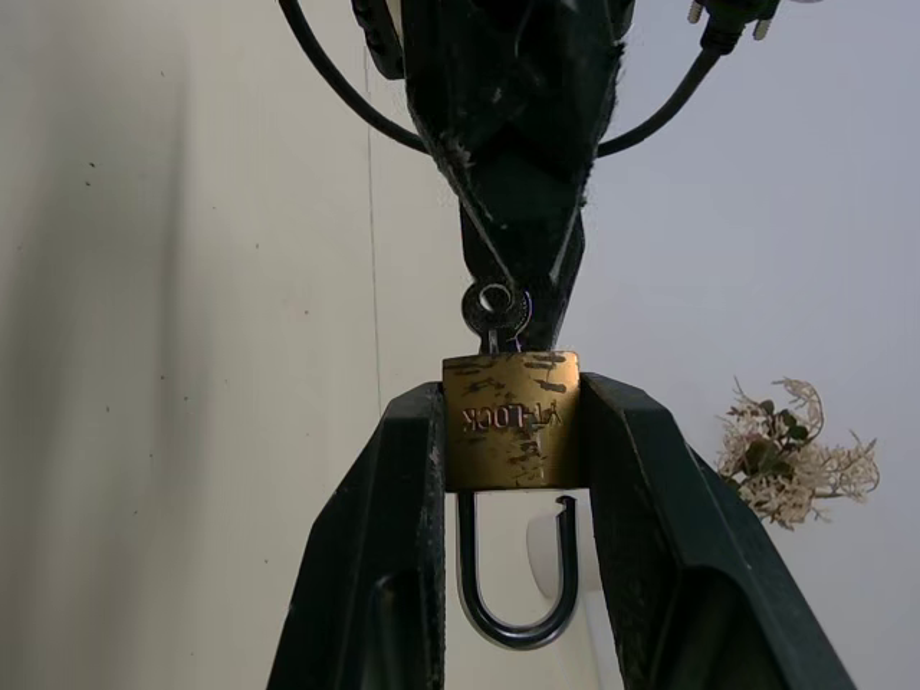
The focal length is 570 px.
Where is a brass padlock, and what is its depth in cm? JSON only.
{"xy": [512, 403], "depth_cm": 9.4}
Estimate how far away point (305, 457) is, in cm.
25.6
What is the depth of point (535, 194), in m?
0.089
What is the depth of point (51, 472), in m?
0.152
